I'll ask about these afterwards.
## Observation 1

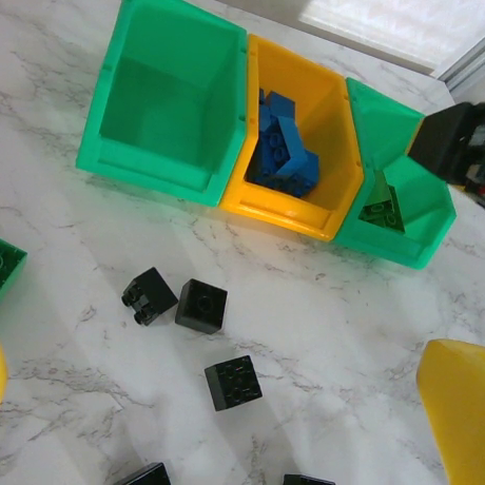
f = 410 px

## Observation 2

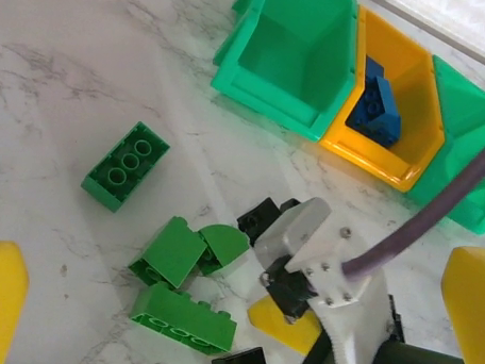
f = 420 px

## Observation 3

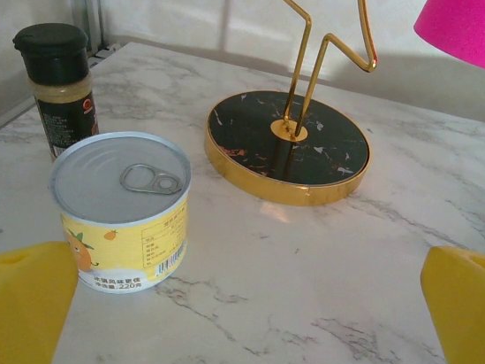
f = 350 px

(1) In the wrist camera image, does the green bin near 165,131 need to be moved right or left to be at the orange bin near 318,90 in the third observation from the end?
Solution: right
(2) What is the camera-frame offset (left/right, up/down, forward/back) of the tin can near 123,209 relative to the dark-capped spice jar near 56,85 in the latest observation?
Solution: right by 60 millimeters, then down by 71 millimeters, then back by 47 millimeters
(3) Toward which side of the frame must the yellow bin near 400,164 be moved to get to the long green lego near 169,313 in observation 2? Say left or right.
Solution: left
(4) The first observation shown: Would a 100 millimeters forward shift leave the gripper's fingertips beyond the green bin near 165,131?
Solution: no
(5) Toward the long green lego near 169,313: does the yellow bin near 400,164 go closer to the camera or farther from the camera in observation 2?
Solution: closer
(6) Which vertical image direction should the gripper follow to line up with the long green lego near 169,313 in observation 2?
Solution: down
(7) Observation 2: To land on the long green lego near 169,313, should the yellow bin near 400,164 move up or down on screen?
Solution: down
